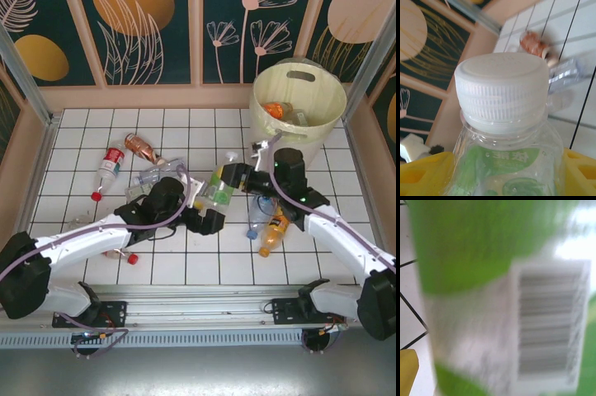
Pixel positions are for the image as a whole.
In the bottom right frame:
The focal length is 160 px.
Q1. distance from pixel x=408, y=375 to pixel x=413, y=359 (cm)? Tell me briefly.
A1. Straight-line distance, pixel x=408, y=375 to pixel x=413, y=359: 0.8 centimetres.

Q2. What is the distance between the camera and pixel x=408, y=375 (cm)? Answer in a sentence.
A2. The distance between the lens and pixel x=408, y=375 is 8.4 centimetres.

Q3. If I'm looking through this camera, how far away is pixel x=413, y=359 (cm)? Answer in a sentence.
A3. Relative to the camera, pixel x=413, y=359 sits at a depth of 8.8 centimetres.

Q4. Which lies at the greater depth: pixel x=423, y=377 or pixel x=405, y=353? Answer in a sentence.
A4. Between pixel x=405, y=353 and pixel x=423, y=377, the one that lies farther from the camera is pixel x=423, y=377.

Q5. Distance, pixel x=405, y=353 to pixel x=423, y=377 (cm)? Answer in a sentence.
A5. The segment joining pixel x=405, y=353 and pixel x=423, y=377 has a length of 13.9 centimetres.

